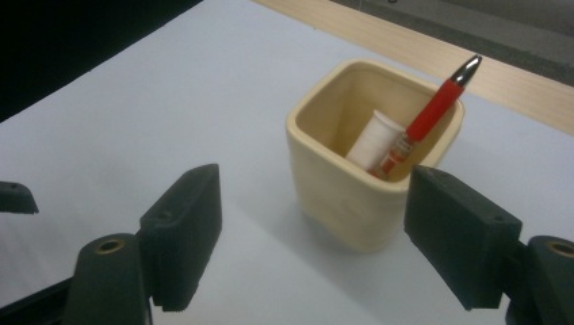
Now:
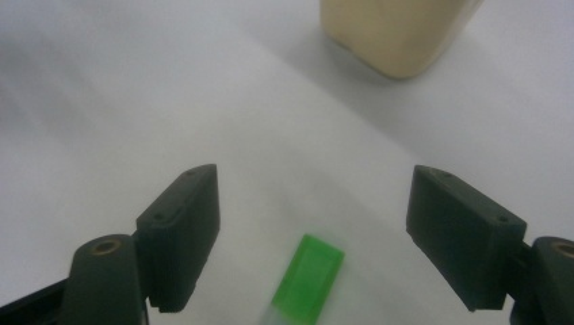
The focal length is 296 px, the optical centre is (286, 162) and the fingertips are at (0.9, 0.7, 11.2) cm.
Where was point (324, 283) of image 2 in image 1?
out of view
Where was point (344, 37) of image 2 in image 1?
[318, 216]
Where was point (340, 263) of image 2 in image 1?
out of view
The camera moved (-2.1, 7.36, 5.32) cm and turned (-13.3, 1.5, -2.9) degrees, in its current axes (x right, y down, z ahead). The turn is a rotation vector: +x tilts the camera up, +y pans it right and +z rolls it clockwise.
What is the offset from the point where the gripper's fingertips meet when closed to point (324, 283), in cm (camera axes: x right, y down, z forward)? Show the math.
Match in image 1: out of view, so can't triangulate
Estimated depth ≈ 14.6 cm
Right of the camera = (x - centre x) · depth / focal length = (324 - 286) · 14.6 / 296 = 1.9 cm
Down from the camera = (y - centre y) · depth / focal length = (283 - 162) · 14.6 / 296 = 6.0 cm
Offset = (right, down, depth) - fingertips = (1.9, 6.0, 14.6) - (0.9, 0.7, 11.2) = (1.0, 5.3, 3.4) cm
If I closed now, would that point be between the fingertips? no
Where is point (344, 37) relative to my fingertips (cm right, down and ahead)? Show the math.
Match in image 1: (318, 216)
Lens distortion: small
Corrected for the turn = (318, 216) rotated by (13.3, -1.5, 2.9) degrees = (309, 148)
Disparity in y = 148 - 37 = 111 px
Pixels from centre = 148 - 162 = -14 px
Depth = (focal length · move down - pixels from centre · move ahead) / disparity = (296 · 7.36 - (-14) · 5.32) / 111 = (2178.56 - (-74.48)) / 111 = 2253.04 / 111 = 20.3 cm
Right of the camera = (x - centre x) · depth / focal length = (344 - 286) · 20.3 / 296 = 4.0 cm
Down from the camera = (y - centre y) · depth / focal length = (37 - 162) · 20.3 / 296 = -8.6 cm
Offset = (right, down, depth) - fingertips = (4.0, -8.6, 20.3) - (0.9, 0.7, 11.2) = (3.1, -9.3, 9.1) cm
If I closed now, would that point be between the fingertips? no
